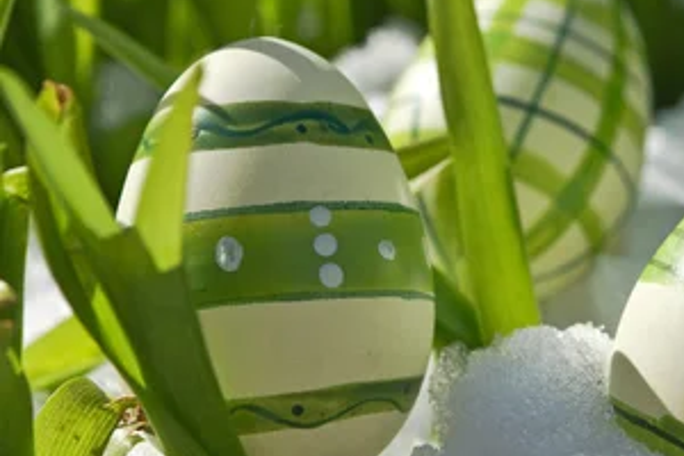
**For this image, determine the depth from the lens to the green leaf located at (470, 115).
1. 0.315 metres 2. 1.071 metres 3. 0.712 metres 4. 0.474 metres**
1

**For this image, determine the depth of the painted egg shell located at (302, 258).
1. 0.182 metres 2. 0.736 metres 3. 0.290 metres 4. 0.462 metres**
3

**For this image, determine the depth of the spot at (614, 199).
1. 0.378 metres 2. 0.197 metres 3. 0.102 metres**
1

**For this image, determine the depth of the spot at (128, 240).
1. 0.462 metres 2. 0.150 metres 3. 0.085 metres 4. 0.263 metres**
4

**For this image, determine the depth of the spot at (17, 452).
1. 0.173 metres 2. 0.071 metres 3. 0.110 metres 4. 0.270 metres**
4

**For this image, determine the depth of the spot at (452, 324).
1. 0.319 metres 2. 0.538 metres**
1

